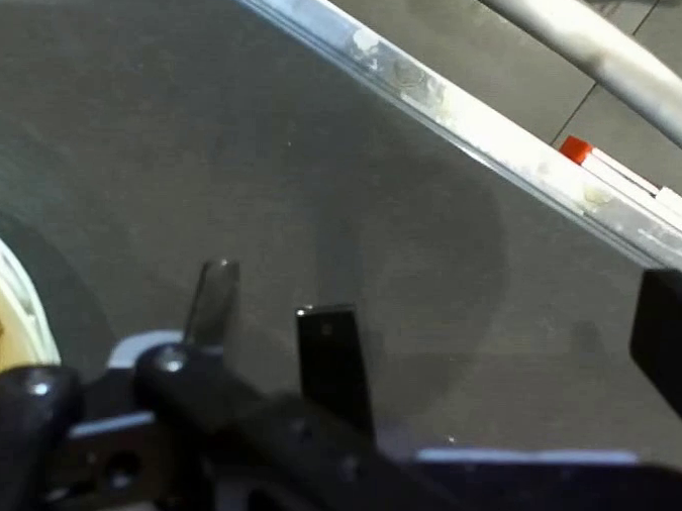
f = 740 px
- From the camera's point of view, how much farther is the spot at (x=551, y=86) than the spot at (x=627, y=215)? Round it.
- 32 in
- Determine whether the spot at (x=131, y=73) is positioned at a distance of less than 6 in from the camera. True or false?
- false
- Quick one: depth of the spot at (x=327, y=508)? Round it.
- 3 in
